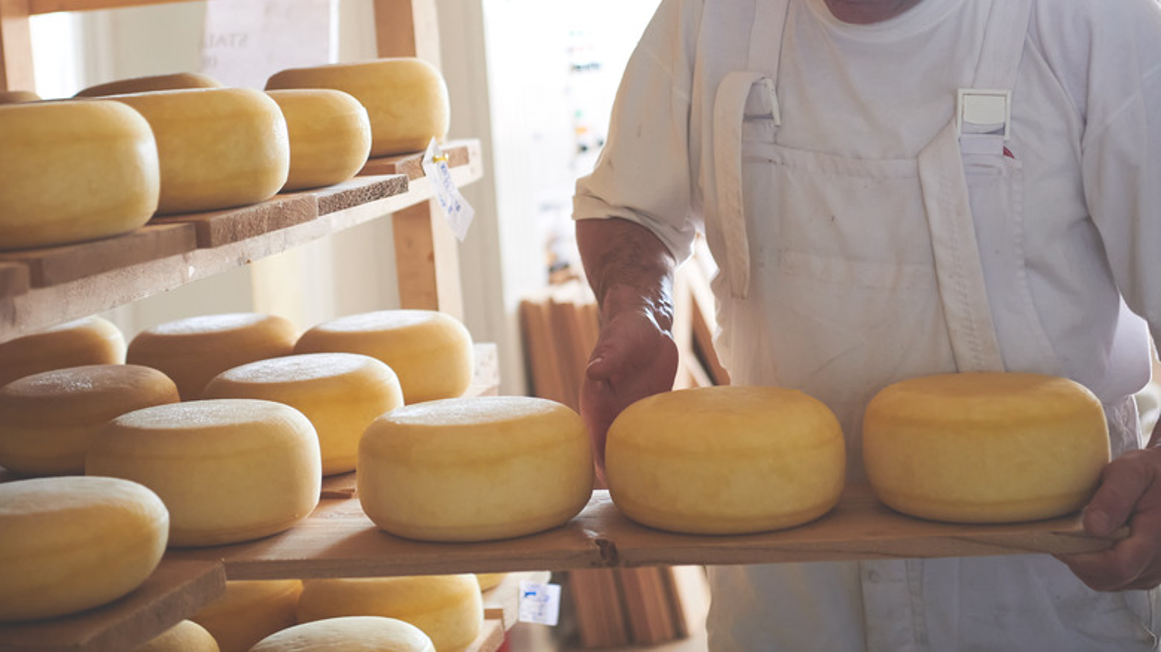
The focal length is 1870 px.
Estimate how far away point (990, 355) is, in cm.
193.4
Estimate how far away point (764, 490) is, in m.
1.697
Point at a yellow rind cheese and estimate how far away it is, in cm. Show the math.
Pixel: (986, 447)
Edge pixels: (864, 447), (1108, 447)
Span in pixels = 1108 − 864 = 244 px
Physical span ≈ 22.3 cm
Distance from the camera = focal length × physical span ÷ span in pixels = 1870 × 22.3 ÷ 244 = 170.9 cm
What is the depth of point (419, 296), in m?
2.509
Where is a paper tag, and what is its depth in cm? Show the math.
Pixel: (447, 191)
Edge pixels: (427, 145), (466, 235)
Span in pixels = √((466 − 427)² + (235 − 145)²) = 98 px
Physical span ≈ 11.6 cm
Distance from the camera = focal length × physical span ÷ span in pixels = 1870 × 11.6 ÷ 98 = 221.3 cm
